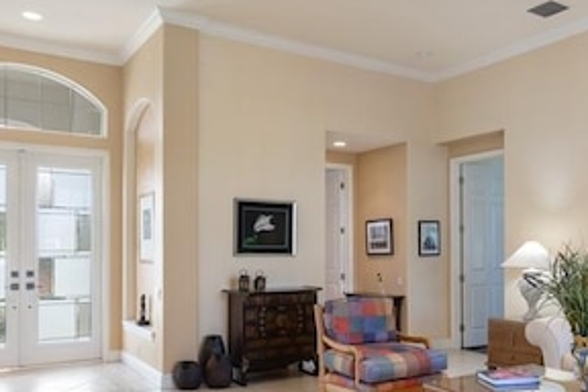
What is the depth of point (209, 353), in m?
5.805
